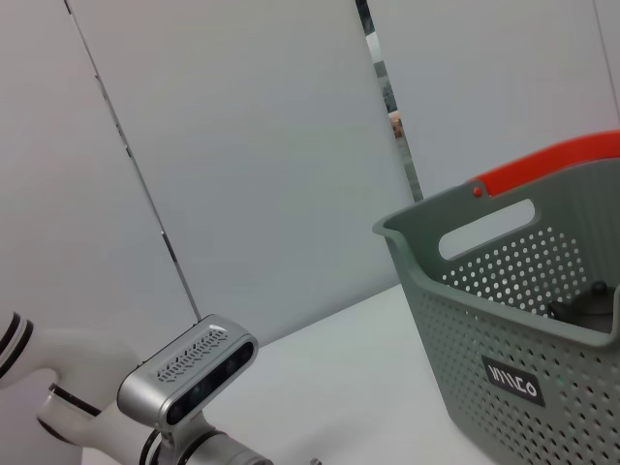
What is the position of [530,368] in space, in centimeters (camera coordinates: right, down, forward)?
(12.7, 8.0, 35.1)

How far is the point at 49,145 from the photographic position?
30.68 inches

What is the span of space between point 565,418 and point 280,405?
1.322ft

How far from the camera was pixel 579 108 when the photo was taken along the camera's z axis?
0.623m

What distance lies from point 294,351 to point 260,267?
14.0 cm

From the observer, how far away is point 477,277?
0.569 m

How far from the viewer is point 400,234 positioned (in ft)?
1.493

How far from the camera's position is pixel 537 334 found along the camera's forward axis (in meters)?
0.329

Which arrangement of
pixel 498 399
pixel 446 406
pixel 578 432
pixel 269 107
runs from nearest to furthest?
pixel 578 432
pixel 498 399
pixel 446 406
pixel 269 107

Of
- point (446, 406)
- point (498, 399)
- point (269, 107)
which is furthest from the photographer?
point (269, 107)

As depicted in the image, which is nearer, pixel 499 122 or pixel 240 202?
pixel 499 122

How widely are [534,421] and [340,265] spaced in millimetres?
564

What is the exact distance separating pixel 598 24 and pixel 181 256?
58.9 centimetres

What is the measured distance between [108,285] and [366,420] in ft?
1.401

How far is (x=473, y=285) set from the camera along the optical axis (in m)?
0.569

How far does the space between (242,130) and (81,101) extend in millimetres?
216

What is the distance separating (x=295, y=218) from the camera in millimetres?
892

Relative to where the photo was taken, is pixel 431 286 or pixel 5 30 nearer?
pixel 431 286

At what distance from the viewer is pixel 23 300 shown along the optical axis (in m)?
0.790

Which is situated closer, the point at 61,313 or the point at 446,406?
the point at 446,406

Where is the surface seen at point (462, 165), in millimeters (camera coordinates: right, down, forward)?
(210, -99, 842)

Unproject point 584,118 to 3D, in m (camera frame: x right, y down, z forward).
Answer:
(0.283, -0.122, 0.624)

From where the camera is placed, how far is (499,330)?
363mm
